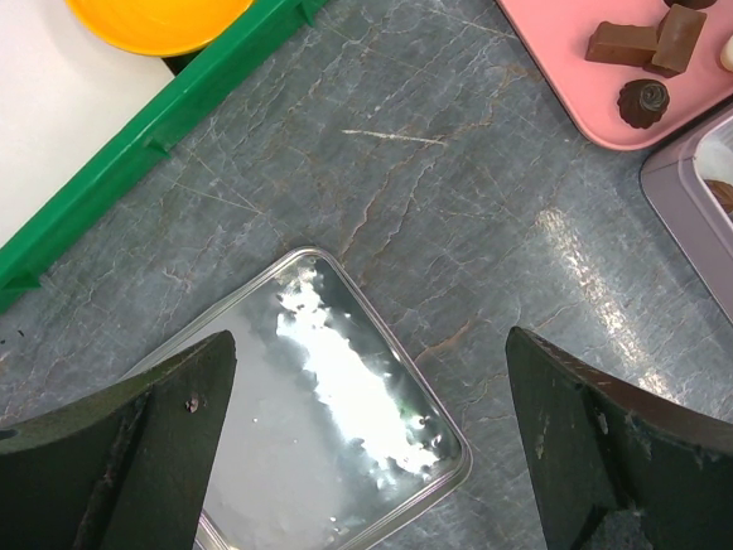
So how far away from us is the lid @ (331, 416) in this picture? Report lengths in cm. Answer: 32.7 centimeters
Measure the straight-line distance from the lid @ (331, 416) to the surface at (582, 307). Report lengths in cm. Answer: 17.8 centimeters
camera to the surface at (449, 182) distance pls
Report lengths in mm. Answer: 317 millimeters
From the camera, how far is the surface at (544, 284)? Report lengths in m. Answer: 0.315 meters
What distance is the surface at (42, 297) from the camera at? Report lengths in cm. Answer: 34.2 centimeters
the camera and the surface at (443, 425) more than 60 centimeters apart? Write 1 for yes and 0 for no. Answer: 0
